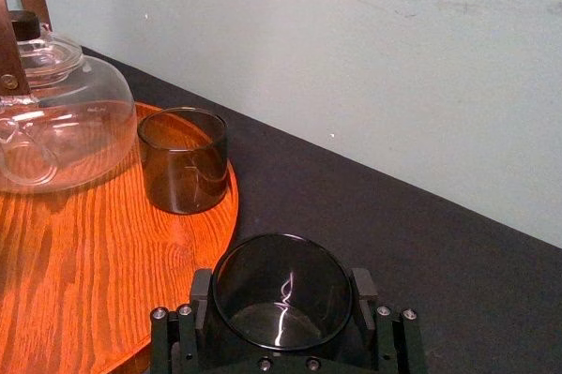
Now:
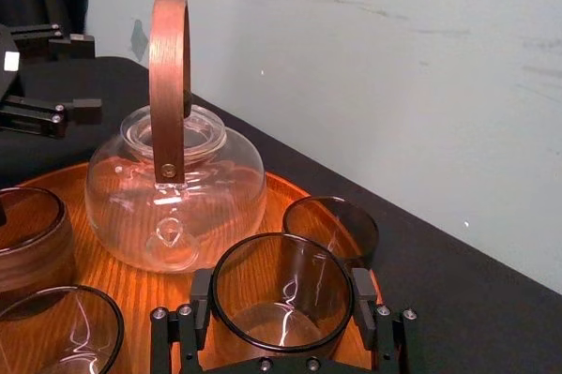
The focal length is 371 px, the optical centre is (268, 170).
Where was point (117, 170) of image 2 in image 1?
out of view
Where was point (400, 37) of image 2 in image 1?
out of view
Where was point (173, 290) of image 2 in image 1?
[42, 208]
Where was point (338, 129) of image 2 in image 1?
[219, 63]
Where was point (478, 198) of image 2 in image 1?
[336, 108]
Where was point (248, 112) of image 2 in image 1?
[139, 59]
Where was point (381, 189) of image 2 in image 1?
[262, 116]
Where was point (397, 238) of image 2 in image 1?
[270, 153]
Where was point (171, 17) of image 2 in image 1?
out of view
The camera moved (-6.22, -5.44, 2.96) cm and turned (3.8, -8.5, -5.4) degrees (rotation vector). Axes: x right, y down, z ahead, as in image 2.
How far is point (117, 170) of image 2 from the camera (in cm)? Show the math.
Match in image 1: out of view, so can't triangulate
Estimated depth: about 26.4 cm
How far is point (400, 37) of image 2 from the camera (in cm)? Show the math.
Match in image 1: out of view, so can't triangulate
Estimated depth: about 34.4 cm
